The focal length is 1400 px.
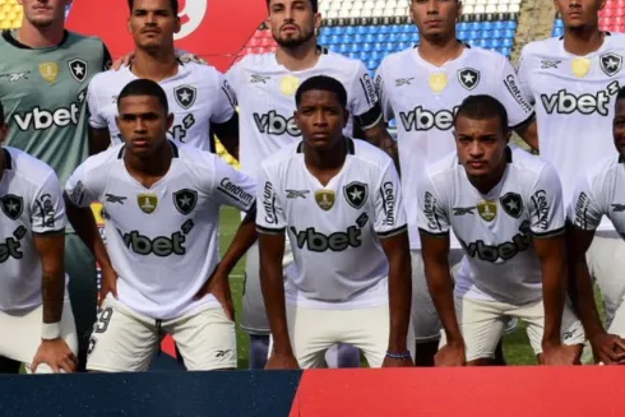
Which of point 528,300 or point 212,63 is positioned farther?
point 212,63

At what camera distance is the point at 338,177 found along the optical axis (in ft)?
18.6

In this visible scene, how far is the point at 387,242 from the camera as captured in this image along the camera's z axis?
18.3 feet

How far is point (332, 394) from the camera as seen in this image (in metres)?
4.84

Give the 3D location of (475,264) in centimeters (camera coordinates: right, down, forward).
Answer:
(68, 24, 585)

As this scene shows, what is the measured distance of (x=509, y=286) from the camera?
5841 millimetres

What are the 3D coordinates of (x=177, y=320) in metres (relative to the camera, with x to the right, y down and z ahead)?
(-0.55, 0.46, 5.78)

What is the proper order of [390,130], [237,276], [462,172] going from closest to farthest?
[462,172]
[390,130]
[237,276]

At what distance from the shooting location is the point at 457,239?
19.2 feet

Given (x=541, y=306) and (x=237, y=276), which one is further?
(x=237, y=276)

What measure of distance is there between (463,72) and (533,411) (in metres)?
2.20

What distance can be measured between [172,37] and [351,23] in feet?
84.2

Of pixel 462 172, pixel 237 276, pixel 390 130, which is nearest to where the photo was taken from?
pixel 462 172

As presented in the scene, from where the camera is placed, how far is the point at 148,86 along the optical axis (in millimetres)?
5637

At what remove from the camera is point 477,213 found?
5.64 metres

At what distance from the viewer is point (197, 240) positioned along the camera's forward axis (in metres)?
5.79

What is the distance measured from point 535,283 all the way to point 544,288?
13.2 inches

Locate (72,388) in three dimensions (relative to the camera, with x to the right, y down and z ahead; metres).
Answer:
(-0.83, 0.62, 4.94)

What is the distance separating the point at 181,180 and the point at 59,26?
1.25m

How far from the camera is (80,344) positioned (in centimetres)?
665

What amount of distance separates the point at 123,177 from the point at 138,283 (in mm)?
444

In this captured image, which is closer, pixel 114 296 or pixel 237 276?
pixel 114 296

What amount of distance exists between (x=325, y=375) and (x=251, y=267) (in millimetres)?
2000
